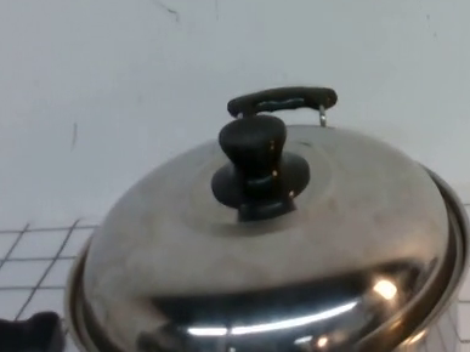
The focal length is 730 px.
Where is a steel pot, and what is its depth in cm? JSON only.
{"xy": [295, 237], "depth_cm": 36.2}
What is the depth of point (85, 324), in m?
0.369
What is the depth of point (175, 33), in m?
0.630
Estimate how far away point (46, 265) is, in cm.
64.3
